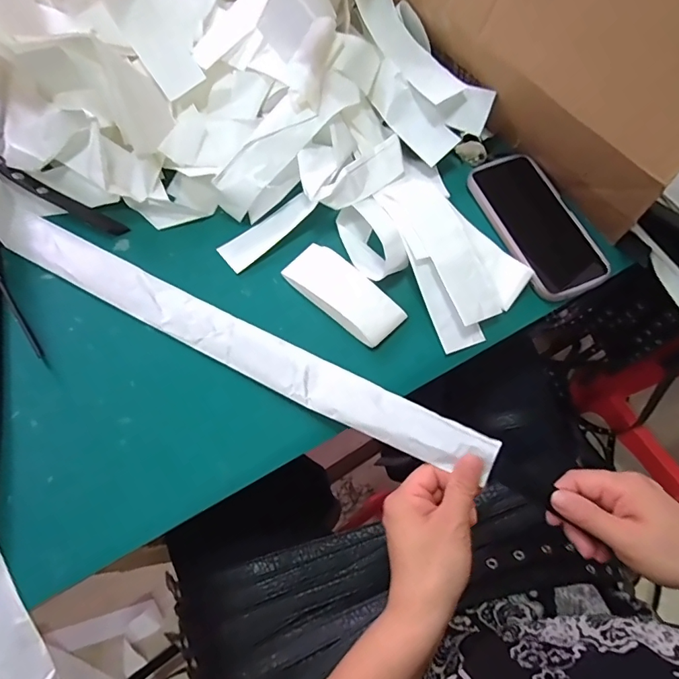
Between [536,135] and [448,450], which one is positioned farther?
[536,135]

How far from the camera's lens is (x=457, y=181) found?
0.530 m

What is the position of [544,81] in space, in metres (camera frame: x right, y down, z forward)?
(0.236, -0.297, 0.517)

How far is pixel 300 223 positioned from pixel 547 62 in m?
0.338

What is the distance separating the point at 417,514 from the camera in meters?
0.317

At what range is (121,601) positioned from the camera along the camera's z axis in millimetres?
1049

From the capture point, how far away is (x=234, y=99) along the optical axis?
473 millimetres

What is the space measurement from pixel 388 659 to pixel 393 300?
0.283m

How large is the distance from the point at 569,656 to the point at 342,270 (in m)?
0.329

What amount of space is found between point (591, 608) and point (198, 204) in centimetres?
52.1

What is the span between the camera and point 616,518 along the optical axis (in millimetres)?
321

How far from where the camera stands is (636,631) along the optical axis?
9.42 inches

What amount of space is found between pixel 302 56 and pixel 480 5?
0.589 ft

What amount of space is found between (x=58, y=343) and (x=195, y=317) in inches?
5.00

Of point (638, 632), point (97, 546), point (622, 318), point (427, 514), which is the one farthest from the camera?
point (622, 318)

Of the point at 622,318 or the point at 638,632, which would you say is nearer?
the point at 638,632

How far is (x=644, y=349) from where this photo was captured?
83.6cm

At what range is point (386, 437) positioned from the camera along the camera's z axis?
0.356 metres

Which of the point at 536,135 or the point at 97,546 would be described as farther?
the point at 536,135

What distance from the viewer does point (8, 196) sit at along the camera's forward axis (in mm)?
470

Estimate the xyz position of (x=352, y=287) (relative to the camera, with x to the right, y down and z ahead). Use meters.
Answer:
(0.012, -0.050, 0.427)

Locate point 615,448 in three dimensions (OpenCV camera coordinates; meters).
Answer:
(0.673, 0.267, 1.095)

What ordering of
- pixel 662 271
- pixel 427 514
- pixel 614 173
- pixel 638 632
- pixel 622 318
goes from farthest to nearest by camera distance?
pixel 622 318
pixel 662 271
pixel 614 173
pixel 427 514
pixel 638 632
